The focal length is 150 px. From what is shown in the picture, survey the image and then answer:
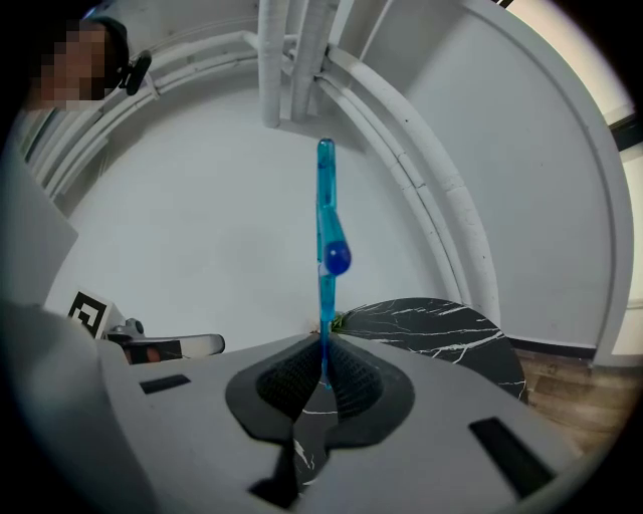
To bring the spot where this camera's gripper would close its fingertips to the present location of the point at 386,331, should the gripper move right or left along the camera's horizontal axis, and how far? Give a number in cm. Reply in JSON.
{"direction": "right", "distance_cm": 21.5}

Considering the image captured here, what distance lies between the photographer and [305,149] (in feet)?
2.994

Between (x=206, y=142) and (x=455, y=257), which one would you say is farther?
(x=206, y=142)

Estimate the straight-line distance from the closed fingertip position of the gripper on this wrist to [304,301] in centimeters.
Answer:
68.9

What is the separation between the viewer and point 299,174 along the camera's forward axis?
871 millimetres

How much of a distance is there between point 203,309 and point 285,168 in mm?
938

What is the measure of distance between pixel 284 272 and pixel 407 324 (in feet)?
1.944

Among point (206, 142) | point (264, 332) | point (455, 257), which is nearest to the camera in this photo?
point (455, 257)

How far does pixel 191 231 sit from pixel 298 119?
1098mm

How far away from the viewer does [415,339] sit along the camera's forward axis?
0.340 metres

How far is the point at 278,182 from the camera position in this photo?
833 millimetres

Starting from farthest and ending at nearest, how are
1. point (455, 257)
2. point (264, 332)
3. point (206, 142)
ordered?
point (206, 142), point (264, 332), point (455, 257)

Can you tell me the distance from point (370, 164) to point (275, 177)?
689mm

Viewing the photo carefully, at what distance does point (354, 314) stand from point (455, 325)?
1.509 ft

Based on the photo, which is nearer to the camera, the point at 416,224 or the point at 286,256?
the point at 286,256

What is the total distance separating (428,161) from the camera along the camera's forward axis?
1.523 ft

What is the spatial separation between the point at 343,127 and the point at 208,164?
1.049 metres

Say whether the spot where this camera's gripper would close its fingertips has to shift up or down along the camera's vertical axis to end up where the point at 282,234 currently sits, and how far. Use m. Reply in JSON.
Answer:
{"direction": "up", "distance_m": 0.173}

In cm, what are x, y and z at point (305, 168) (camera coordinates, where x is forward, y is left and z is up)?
(88.7, 10.7, 56.7)

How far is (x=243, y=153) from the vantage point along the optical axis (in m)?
0.813

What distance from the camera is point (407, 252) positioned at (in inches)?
37.54

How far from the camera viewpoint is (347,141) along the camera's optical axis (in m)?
1.005

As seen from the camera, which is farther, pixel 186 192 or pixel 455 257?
pixel 186 192

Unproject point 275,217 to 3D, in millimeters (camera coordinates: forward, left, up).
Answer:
(799, 257, 217)

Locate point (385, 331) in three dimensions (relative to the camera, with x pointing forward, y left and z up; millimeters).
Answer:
(450, -206, -247)

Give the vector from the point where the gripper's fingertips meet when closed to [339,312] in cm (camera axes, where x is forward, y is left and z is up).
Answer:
(60.9, -8.7, -22.0)

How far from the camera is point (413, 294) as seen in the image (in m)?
0.916
